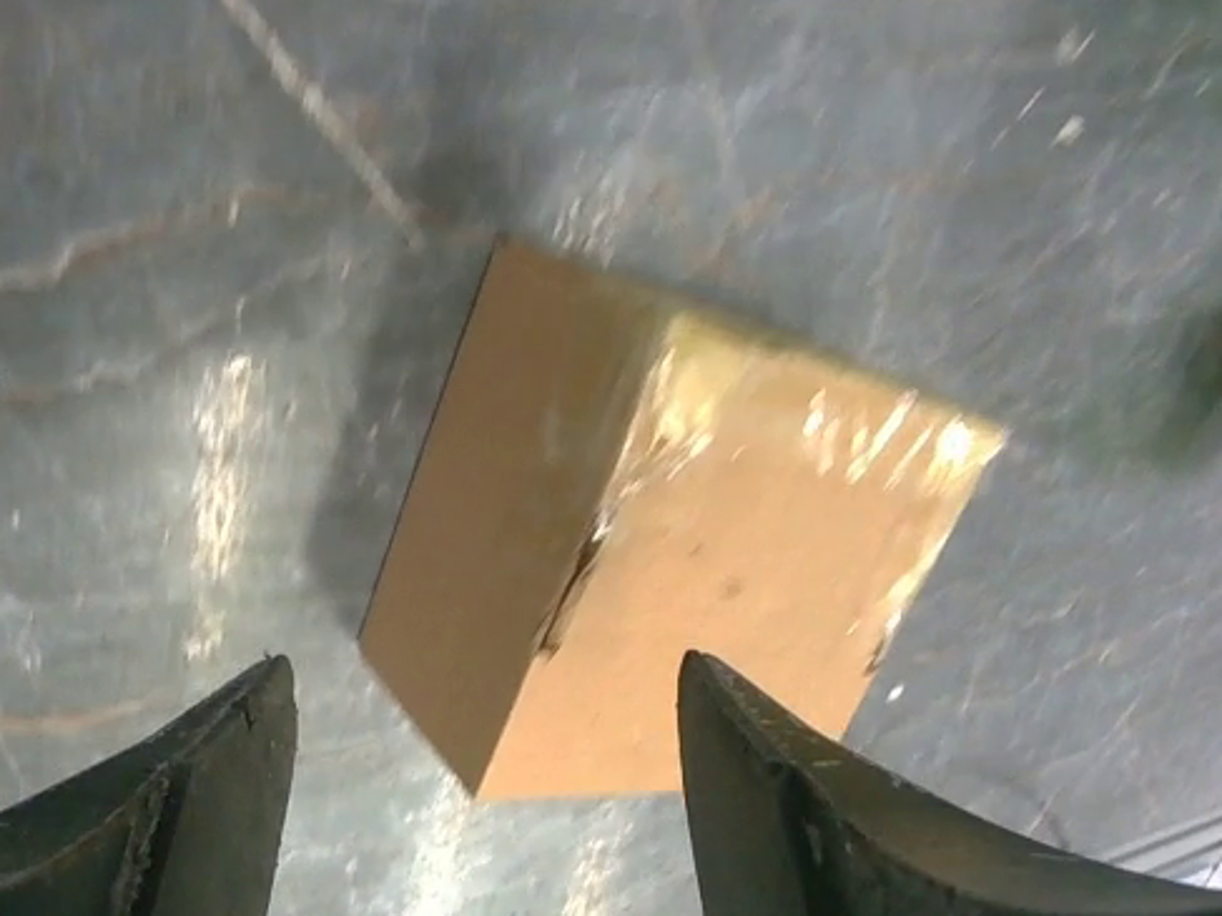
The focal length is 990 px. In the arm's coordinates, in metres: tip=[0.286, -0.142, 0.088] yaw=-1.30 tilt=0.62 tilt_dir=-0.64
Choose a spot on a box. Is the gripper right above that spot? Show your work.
Box: at (658, 480)
Where the gripper would land: (297, 480)
Error right in the picture ~ 0.048 m
Error up in the picture ~ 0.014 m
Picture right, in the arm's axes = (cos(yaw), sin(yaw)) = (cos(-1.30), sin(-1.30)) = (0.267, -0.964)
Picture up, in the arm's axes = (-sin(yaw), cos(yaw)) = (0.964, 0.267)
Move = error right * picture right + error up * picture up = 0.048 * (0.267, -0.964) + 0.014 * (0.964, 0.267) = (0.026, -0.043) m
Goal = tip + move = (0.286, -0.142) + (0.026, -0.043) = (0.312, -0.185) m
Distance to move = sqrt(0.026**2 + (-0.043)**2) = 0.050 m
Lined up (within 0.02 m)? 0.050 >= 0.02, so no
